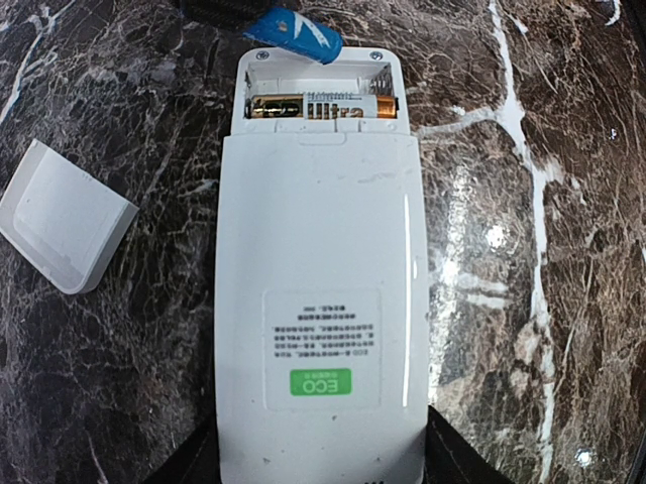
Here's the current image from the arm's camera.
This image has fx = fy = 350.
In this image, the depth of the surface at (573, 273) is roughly one hundred six millimetres.
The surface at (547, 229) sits one hundred seven millimetres from the camera.
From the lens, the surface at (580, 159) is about one hundred twelve millimetres away.
